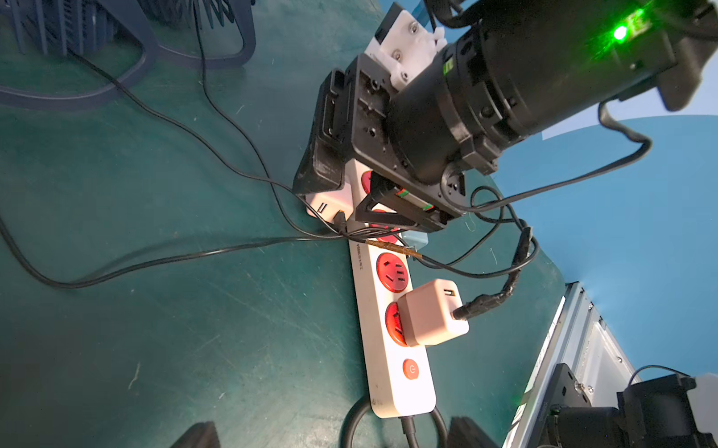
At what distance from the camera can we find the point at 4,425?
0.122 metres

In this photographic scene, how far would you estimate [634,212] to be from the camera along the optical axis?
47.7 cm

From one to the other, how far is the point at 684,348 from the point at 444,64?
645mm

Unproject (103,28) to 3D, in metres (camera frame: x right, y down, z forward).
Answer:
(-0.170, -0.121, 0.195)

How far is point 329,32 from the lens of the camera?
421 mm

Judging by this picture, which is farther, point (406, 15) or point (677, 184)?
point (677, 184)

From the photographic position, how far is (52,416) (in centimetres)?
13.2

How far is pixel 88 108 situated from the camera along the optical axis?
0.664 feet

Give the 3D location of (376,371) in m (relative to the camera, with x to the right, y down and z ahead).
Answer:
(0.013, 0.112, 0.235)

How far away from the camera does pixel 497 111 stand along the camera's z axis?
13.9cm

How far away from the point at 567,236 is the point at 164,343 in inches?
23.34

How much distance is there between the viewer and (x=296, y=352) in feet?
0.720

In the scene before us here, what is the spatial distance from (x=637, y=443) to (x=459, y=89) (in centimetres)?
35.2

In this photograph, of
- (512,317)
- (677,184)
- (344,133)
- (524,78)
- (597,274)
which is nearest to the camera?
(524,78)

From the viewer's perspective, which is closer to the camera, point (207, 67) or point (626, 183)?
point (207, 67)

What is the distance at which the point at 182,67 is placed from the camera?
0.262 metres

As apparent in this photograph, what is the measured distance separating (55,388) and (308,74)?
1.127ft

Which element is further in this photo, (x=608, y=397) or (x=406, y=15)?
(x=608, y=397)

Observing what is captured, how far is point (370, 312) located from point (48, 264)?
0.217 m

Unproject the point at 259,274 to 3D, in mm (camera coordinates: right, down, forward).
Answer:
(-78, 38, 227)

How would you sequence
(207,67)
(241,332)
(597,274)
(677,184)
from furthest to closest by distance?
(597,274) > (677,184) > (207,67) > (241,332)

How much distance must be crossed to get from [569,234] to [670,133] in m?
0.169

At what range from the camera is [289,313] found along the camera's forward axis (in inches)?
8.99
